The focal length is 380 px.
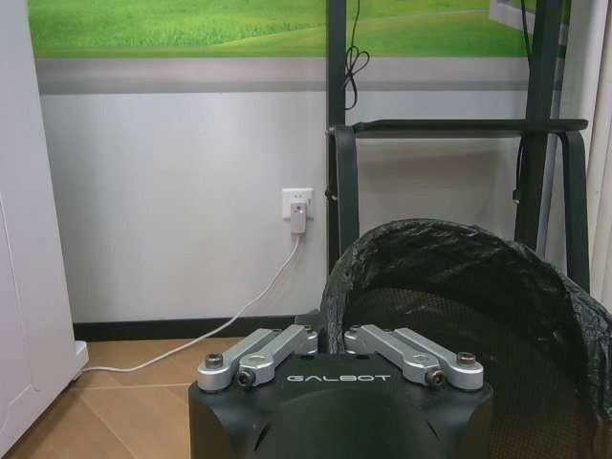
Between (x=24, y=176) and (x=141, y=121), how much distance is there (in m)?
0.369

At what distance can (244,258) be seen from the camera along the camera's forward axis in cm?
106.2

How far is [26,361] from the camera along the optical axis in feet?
2.147

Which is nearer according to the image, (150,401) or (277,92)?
(150,401)

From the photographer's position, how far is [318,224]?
1.056m

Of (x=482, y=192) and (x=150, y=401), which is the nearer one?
(x=150, y=401)

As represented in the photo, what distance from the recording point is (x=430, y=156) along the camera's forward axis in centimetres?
103.5

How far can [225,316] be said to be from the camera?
109.3cm

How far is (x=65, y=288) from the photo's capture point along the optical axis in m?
0.788

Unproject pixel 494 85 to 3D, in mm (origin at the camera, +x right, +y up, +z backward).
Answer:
(507, 407, -1011)

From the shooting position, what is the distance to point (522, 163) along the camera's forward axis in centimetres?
95.8

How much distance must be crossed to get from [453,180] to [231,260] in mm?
663

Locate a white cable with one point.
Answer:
(242, 311)

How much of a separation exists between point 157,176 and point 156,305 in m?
0.366

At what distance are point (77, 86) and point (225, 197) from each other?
45.6 centimetres

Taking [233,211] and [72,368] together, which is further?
[233,211]

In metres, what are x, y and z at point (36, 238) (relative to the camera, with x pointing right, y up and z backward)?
(-0.504, -0.005, -0.695)

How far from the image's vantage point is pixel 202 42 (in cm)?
94.1
